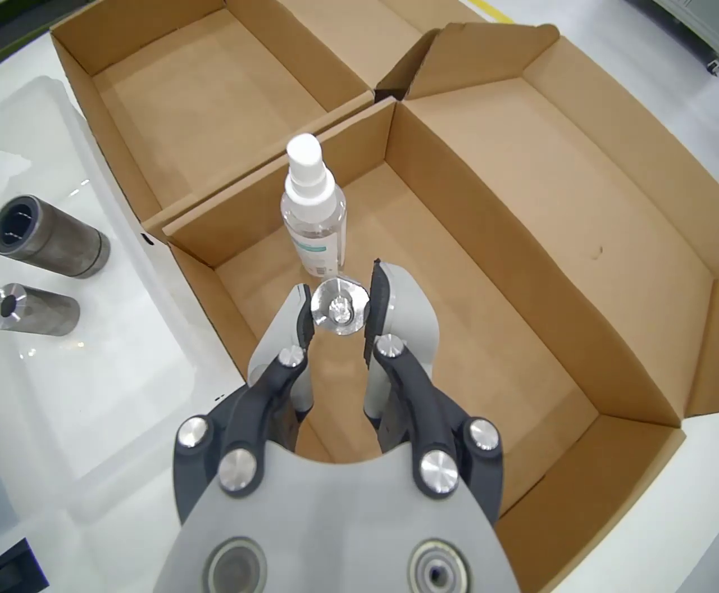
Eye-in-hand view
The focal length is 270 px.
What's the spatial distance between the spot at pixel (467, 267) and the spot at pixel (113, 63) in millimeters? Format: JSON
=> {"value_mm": 497}
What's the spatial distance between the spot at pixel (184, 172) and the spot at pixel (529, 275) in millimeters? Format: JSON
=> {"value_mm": 338}
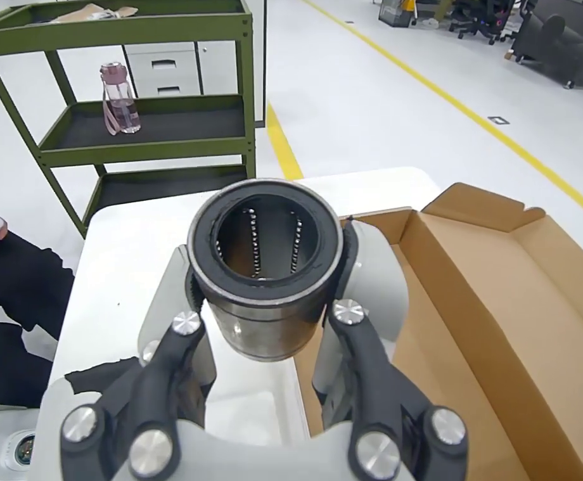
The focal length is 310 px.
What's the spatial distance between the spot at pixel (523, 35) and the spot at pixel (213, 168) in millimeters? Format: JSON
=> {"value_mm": 3221}
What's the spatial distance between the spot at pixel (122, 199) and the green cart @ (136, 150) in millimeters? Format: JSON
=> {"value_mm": 387}
